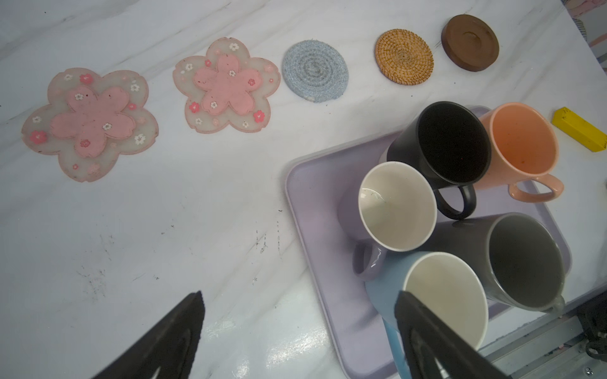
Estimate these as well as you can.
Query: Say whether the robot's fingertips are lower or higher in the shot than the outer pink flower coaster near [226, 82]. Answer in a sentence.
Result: The robot's fingertips are lower in the shot.
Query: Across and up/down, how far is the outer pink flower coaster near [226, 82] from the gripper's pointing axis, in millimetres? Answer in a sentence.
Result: To line the gripper up with the outer pink flower coaster near [226, 82] in its own frame, it should move 111 mm left and 72 mm up.
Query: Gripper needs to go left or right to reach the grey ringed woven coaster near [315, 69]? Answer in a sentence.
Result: With respect to the fingers, the grey ringed woven coaster near [315, 69] is located on the right.
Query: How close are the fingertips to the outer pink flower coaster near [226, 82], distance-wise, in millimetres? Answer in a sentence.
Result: The distance separating the outer pink flower coaster near [226, 82] from the fingertips is 316 mm.
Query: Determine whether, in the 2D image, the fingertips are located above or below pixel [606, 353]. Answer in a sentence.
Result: The fingertips appear above pixel [606, 353] in the 2D image.
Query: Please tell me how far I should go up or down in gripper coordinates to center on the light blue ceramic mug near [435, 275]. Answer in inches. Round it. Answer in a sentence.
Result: The gripper's vertical error to the light blue ceramic mug near [435, 275], expressed in its own frame, is 4 in down.
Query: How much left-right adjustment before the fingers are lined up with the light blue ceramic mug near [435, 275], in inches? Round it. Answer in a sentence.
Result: In the left-right direction, the light blue ceramic mug near [435, 275] is displaced from the claw by 6 in right.
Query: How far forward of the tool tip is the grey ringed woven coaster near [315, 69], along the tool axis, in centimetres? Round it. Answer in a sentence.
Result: Projected onto the approach axis, the distance from the fingertips to the grey ringed woven coaster near [315, 69] comes to 32 cm.
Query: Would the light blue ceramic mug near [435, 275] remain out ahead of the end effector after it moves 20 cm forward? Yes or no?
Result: No.
